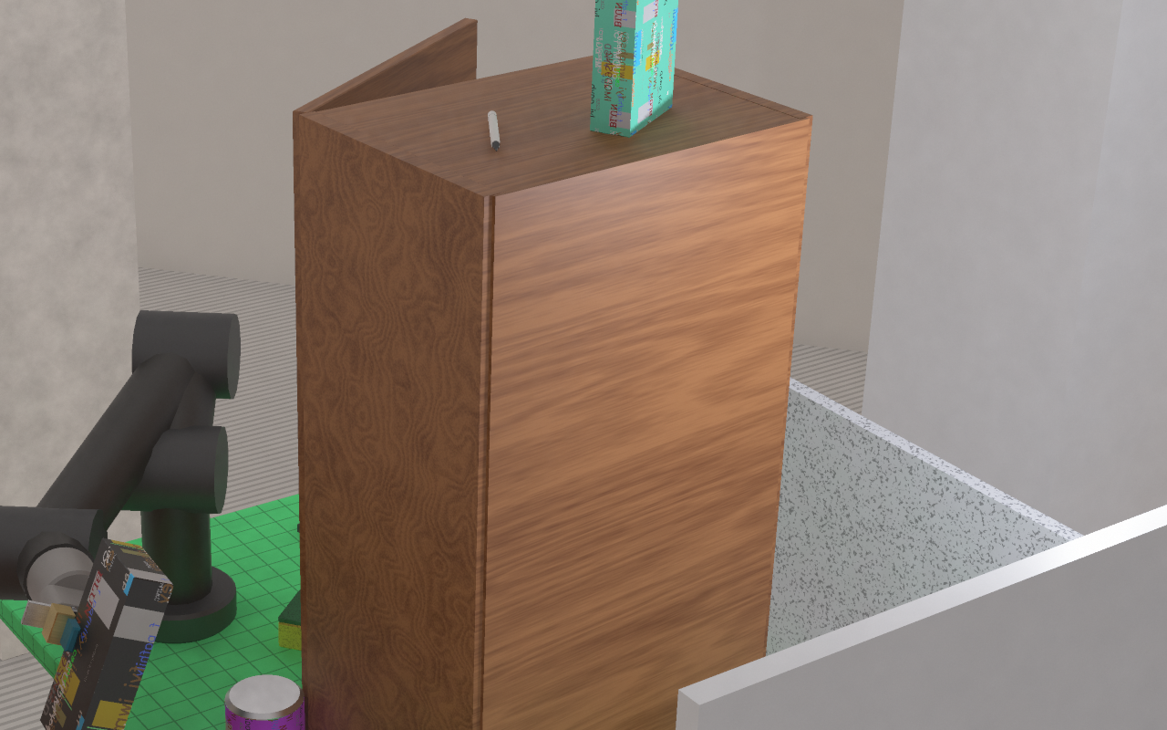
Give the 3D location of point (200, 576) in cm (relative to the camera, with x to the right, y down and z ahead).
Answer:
(-41.2, 22.7, 228.2)

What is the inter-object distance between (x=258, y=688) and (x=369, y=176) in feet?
1.828

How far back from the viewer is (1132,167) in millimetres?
2655

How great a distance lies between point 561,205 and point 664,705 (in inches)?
21.33

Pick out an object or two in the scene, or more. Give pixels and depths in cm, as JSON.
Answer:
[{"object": "pen", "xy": [493, 130], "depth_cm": 173.3}]

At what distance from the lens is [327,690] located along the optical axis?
197.3cm

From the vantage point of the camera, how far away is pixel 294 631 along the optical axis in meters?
2.263

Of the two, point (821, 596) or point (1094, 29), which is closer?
point (821, 596)

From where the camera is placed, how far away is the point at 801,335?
530.6cm

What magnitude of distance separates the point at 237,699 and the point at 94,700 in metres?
0.172

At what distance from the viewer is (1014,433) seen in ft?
9.287

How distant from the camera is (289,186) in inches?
213.76

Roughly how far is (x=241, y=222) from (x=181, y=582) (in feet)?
10.868

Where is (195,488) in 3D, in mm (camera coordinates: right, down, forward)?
(-404, 129, 2211)

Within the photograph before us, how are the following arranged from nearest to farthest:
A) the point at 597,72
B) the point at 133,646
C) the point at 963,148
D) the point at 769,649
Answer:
the point at 597,72 → the point at 133,646 → the point at 769,649 → the point at 963,148

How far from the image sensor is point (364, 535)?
1.857m

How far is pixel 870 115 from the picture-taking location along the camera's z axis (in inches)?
198.74

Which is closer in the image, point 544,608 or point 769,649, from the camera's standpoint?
point 544,608
